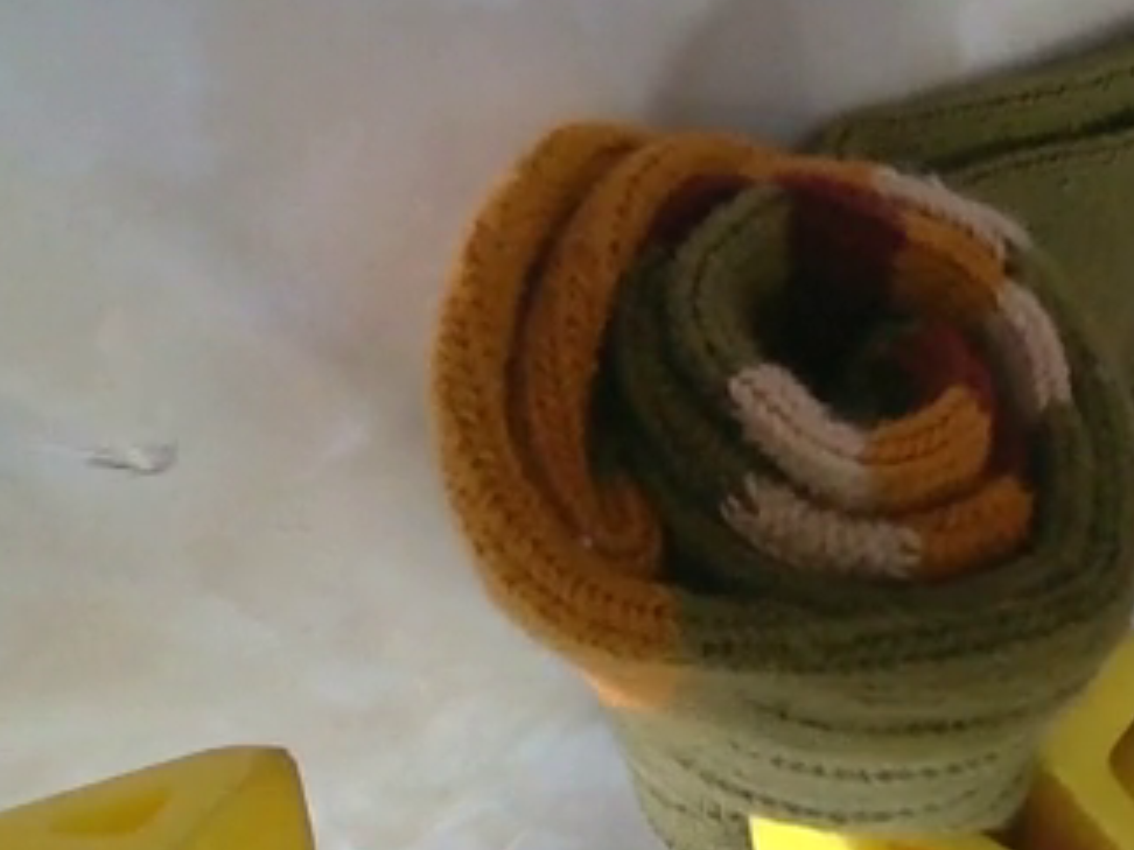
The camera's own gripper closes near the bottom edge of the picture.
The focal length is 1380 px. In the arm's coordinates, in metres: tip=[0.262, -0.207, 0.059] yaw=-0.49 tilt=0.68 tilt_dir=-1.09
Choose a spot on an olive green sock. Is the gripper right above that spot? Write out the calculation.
Olive green sock: at (831, 491)
Where the gripper would land: (742, 769)
Gap right in the picture ≈ 0.011 m
Gap up in the picture ≈ 0.018 m
Picture right, in the arm's axes = (cos(yaw), sin(yaw)) = (cos(-0.49), sin(-0.49)) = (0.882, -0.471)
Picture up, in the arm's axes = (-sin(yaw), cos(yaw)) = (0.471, 0.882)
Move = gap right * picture right + gap up * picture up = 0.011 * (0.882, -0.471) + 0.018 * (0.471, 0.882) = (0.018, 0.011) m
New position = tip + move = (0.262, -0.207) + (0.018, 0.011) = (0.280, -0.196) m
Length of the move = sqrt(0.018^2 + 0.011^2) = 0.021 m
Lined up (within 0.02 m)? 0.021 >= 0.02, so no
